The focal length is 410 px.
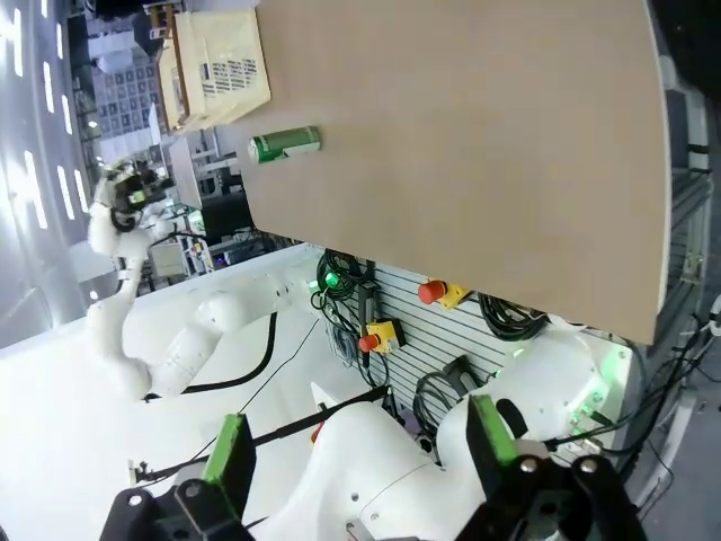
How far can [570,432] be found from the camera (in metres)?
0.538

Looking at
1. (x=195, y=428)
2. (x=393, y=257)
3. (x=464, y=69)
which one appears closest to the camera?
(x=464, y=69)

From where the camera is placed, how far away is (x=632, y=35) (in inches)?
10.14

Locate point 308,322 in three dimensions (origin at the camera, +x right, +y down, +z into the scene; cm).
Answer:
(-18.7, 16.0, 164.4)

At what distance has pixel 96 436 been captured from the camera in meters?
1.266

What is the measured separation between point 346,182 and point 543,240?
41.7cm

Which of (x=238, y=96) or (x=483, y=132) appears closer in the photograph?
(x=483, y=132)

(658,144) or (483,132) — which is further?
(483,132)

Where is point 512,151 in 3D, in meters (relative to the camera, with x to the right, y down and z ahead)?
(0.184, -0.154, 0.440)

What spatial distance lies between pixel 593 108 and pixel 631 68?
0.066 m

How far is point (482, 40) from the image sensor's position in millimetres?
404

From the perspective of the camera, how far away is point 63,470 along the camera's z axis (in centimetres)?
118.3

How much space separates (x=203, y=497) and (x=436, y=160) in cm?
52.3

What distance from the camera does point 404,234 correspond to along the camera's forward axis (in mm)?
672

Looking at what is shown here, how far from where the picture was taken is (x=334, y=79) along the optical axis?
0.669 meters

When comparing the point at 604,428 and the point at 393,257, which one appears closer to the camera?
the point at 604,428

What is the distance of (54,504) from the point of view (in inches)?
44.65

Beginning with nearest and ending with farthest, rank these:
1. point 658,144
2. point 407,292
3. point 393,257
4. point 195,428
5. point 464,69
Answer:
1. point 658,144
2. point 464,69
3. point 393,257
4. point 407,292
5. point 195,428

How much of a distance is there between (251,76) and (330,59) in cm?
25.3

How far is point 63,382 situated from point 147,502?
5.127ft

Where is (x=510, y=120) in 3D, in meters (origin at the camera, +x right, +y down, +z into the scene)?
(0.180, -0.188, 0.424)

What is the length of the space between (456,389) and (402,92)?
566 mm

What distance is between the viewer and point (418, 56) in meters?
0.491
